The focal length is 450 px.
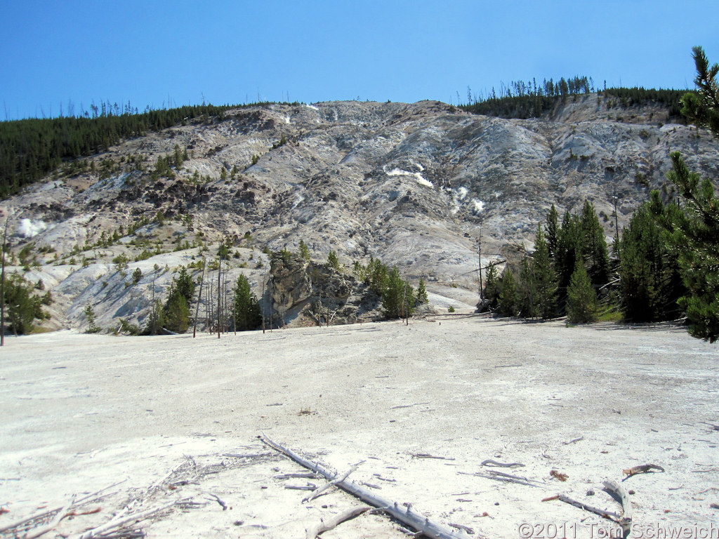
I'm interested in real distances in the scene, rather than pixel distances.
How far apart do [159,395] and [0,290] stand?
4061 centimetres

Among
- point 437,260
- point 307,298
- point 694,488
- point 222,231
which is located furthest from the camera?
point 222,231

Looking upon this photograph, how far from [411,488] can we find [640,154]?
262ft

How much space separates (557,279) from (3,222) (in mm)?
79558

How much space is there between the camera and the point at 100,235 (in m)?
67.8

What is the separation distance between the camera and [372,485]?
532 cm

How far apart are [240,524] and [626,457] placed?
16.6 ft

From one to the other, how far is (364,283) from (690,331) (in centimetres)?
4107

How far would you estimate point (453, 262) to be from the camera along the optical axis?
56.1m

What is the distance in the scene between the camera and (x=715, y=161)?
6406cm

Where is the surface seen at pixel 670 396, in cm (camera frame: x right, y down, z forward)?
(629, 257, 921)

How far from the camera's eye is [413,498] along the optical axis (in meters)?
4.95

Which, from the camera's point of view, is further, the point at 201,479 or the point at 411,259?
the point at 411,259

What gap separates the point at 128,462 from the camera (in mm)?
6570

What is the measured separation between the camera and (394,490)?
5195mm

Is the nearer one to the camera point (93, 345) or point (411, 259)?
point (93, 345)

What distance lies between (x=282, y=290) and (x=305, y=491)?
39856 millimetres

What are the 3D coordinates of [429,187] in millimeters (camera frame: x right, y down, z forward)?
(11419, -13370, 74312)

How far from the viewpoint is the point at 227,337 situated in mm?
32062

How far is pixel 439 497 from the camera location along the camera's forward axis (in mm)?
4984

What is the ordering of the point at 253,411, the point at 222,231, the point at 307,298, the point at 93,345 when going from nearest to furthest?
the point at 253,411 < the point at 93,345 < the point at 307,298 < the point at 222,231

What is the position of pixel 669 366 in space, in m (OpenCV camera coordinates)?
(8.29, 2.60, 12.16)
